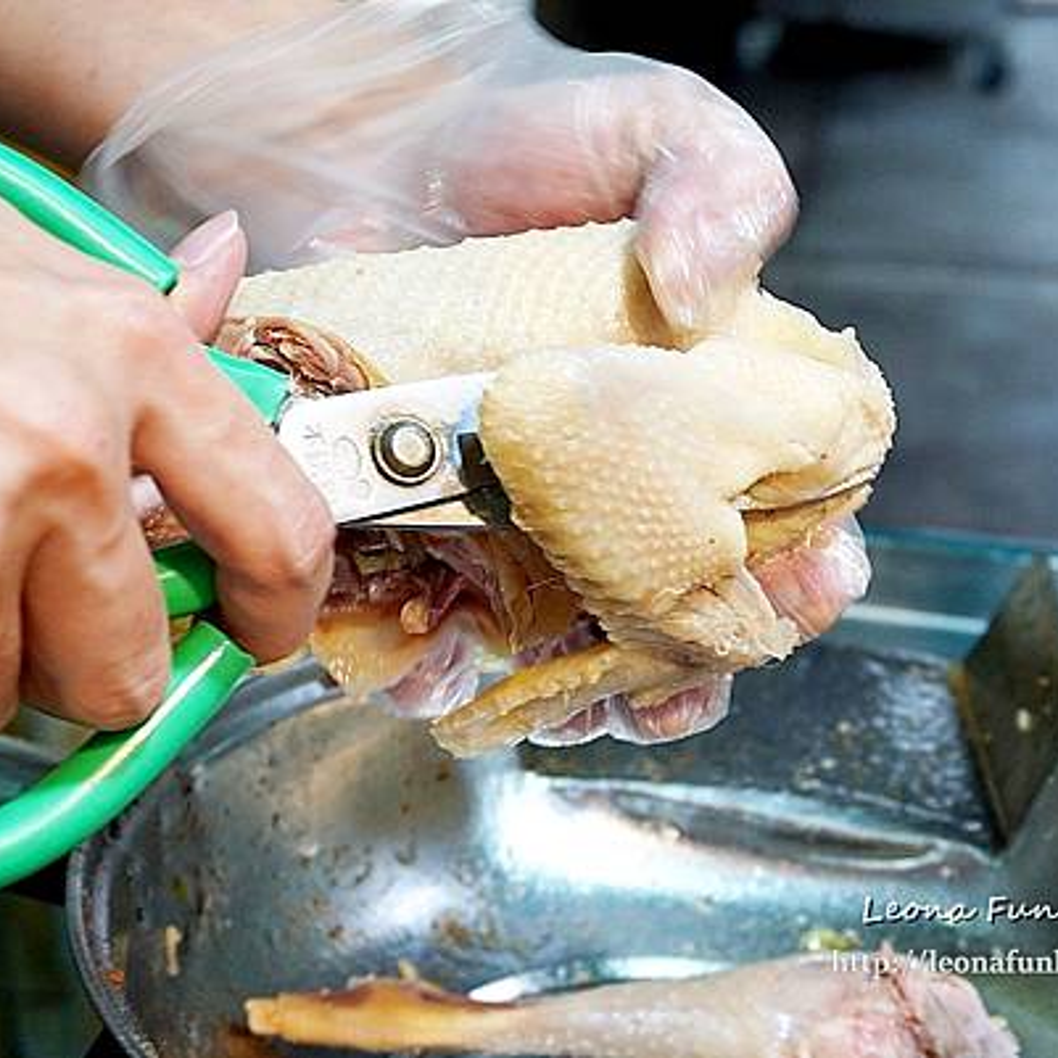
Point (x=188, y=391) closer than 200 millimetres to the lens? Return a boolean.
false
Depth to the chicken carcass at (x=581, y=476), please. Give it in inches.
19.1 inches
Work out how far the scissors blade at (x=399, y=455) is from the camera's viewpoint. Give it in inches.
18.9 inches
